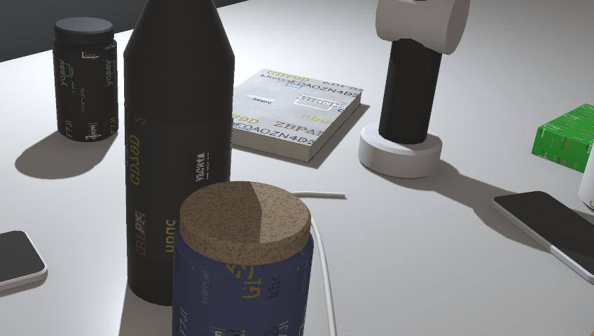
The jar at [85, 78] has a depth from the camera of 73.3 cm.
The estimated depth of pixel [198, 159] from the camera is 47.7 cm.
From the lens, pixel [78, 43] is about 71.8 cm away.
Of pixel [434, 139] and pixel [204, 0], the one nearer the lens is pixel [204, 0].
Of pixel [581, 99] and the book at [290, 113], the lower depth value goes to the book at [290, 113].
